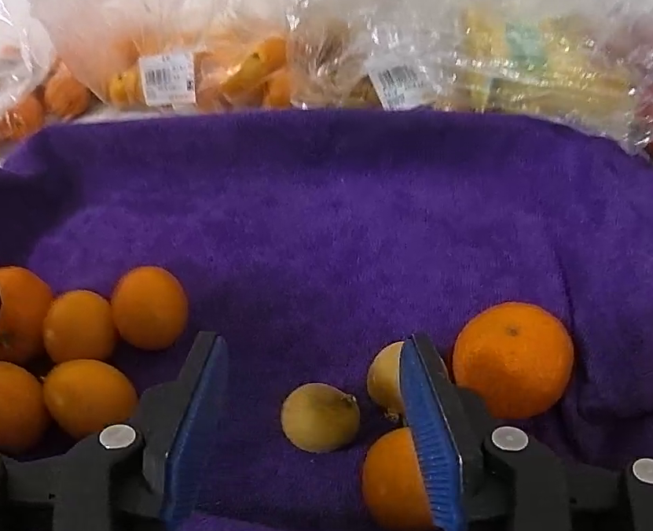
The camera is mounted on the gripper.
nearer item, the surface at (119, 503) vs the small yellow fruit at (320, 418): The surface at (119, 503)
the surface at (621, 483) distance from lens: 67 mm
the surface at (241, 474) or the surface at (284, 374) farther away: The surface at (284, 374)
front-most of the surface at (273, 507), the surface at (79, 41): The surface at (273, 507)
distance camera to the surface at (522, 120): 224 mm
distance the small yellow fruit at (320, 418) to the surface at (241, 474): 38 mm
